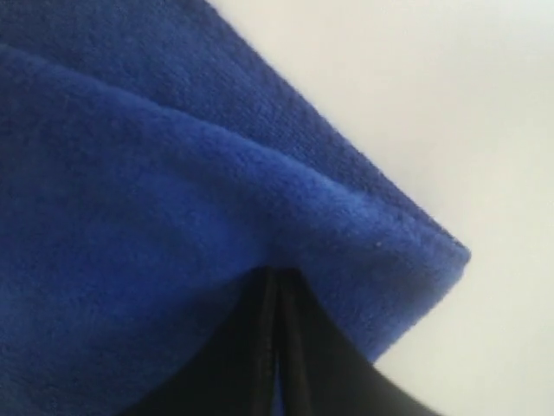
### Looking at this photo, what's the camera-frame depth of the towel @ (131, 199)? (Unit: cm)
10.1

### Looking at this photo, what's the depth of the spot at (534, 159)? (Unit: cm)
12.3

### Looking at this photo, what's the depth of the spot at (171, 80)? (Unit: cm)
9.9

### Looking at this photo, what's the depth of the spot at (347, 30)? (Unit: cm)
10.2

